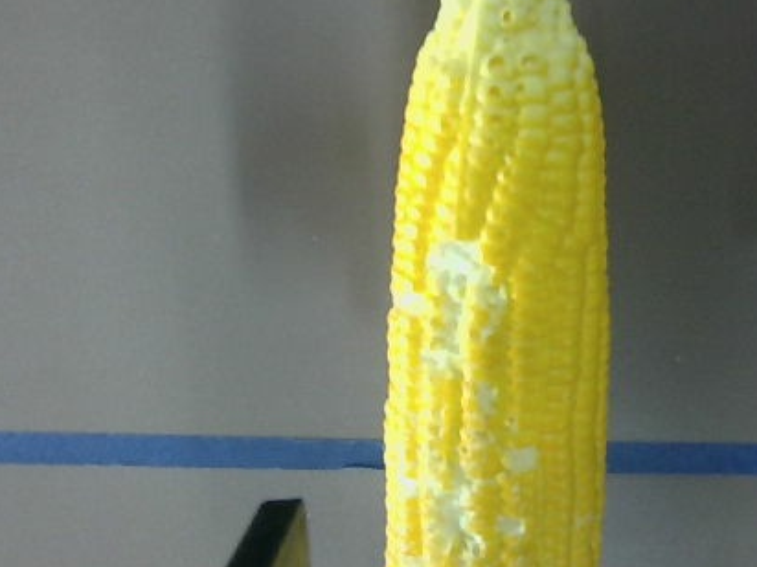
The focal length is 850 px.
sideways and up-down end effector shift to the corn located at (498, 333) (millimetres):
left 12, up 31
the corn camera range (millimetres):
170
